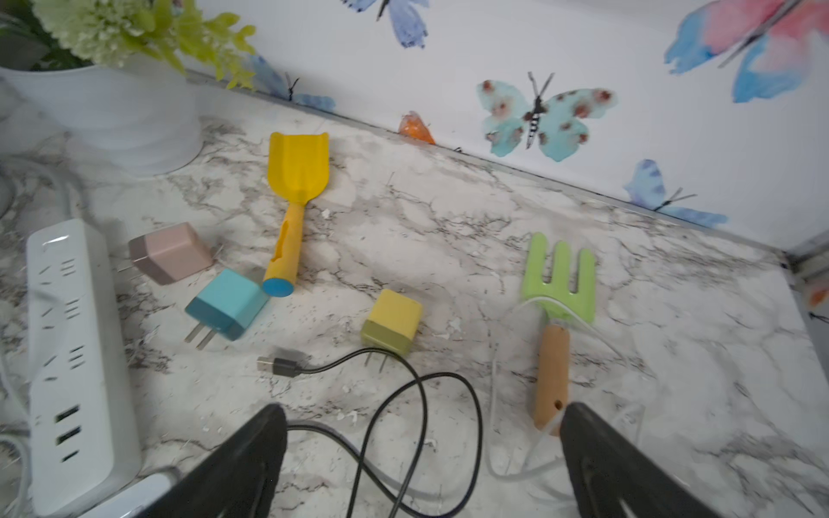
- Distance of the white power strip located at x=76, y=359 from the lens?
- The depth of the white power strip located at x=76, y=359 is 210 millimetres.
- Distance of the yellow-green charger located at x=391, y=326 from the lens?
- The depth of the yellow-green charger located at x=391, y=326 is 238 millimetres.
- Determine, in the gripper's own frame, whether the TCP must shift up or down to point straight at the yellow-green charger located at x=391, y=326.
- In the gripper frame, the vertical direction toward the yellow-green charger located at x=391, y=326 is down.
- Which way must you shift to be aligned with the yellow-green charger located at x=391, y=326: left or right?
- In this image, the yellow-green charger located at x=391, y=326 sits on the gripper's left.
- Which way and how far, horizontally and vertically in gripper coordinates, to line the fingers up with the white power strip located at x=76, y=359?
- In the gripper's own frame, pointing the fingers straight at the white power strip located at x=76, y=359 calls for a shift of 248 millimetres left and 67 millimetres down.
